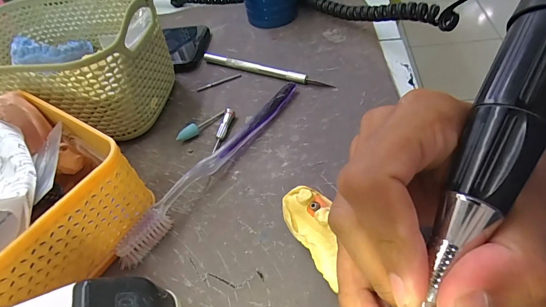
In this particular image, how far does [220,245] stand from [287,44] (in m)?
0.22

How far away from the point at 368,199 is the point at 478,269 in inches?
1.47

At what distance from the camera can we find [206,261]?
8.13 inches

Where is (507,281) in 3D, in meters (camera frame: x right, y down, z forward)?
(0.068, 0.037, 0.097)

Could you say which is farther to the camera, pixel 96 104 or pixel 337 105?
pixel 337 105

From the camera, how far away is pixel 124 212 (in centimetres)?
20.8

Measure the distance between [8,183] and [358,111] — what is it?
0.23 metres

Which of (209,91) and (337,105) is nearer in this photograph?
(337,105)

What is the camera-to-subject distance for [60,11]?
1.025ft

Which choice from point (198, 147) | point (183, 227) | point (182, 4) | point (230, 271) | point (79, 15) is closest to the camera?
point (230, 271)

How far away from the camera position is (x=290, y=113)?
11.11 inches

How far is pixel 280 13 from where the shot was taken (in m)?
0.36

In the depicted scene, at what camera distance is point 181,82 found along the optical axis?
0.33 metres

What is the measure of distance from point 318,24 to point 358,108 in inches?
5.44

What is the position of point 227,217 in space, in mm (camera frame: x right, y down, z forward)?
(-30, 43, 225)

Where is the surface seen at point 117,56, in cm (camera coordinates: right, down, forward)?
(-10.7, -6.7, 23.1)

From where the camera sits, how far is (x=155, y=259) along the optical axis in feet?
0.70

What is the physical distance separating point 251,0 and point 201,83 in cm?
10.9

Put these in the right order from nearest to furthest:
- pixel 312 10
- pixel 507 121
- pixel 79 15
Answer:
pixel 507 121, pixel 79 15, pixel 312 10

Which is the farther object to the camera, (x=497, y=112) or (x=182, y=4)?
(x=182, y=4)

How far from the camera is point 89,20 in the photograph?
0.32m

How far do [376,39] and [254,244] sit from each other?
243mm

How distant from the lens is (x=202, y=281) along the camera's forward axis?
7.80 inches
